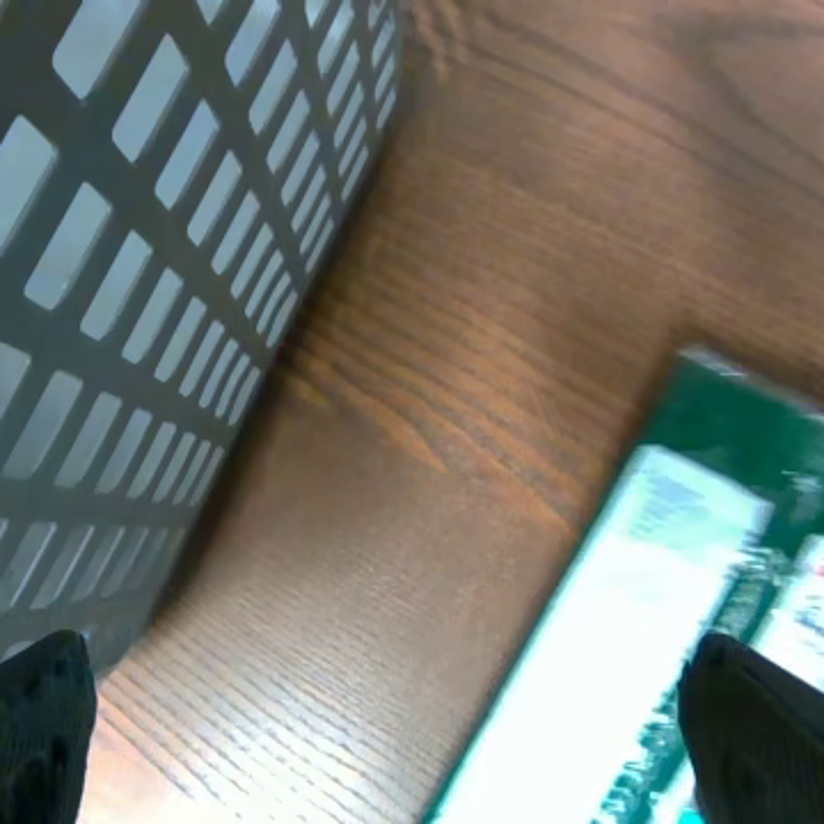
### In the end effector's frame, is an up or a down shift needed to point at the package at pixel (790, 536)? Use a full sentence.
To aim directly at the package at pixel (790, 536), the end effector must shift, in its own frame, down.

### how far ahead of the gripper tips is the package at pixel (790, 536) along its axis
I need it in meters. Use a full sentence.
Along where the gripper points, the separation between its tips and the package at pixel (790, 536) is 0.170 metres.

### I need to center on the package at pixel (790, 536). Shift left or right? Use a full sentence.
In this image, the package at pixel (790, 536) sits on the gripper's right.

